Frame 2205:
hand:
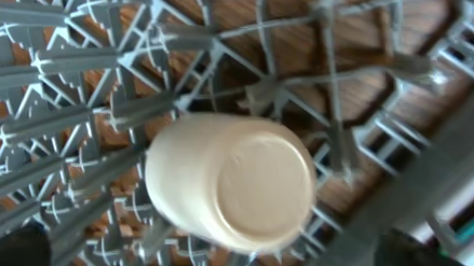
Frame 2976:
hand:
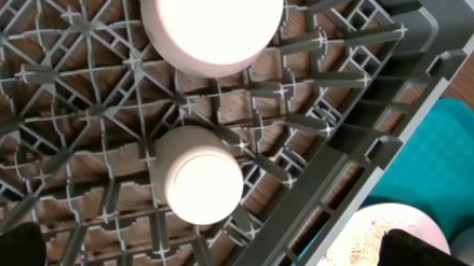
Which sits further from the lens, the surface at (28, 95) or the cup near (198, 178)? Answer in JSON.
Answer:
{"value": "surface at (28, 95)"}
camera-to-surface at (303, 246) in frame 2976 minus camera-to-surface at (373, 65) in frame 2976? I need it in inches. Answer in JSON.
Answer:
{"value_in": -2.3}
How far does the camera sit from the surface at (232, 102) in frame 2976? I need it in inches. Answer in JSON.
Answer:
{"value_in": 14.1}
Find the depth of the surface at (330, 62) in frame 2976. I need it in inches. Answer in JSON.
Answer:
{"value_in": 14.8}
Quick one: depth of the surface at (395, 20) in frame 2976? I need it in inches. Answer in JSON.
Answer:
{"value_in": 14.7}
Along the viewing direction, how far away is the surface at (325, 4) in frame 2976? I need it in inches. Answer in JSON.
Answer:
{"value_in": 13.0}
